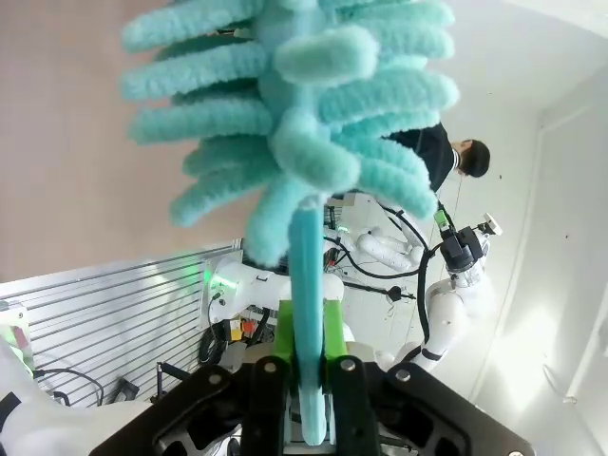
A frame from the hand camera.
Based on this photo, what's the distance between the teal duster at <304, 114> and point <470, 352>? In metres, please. approximately 3.886 meters
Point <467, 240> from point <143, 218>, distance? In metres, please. approximately 0.660 meters
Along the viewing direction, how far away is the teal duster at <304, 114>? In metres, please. approximately 0.075 meters
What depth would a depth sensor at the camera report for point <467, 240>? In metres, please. approximately 0.717 meters
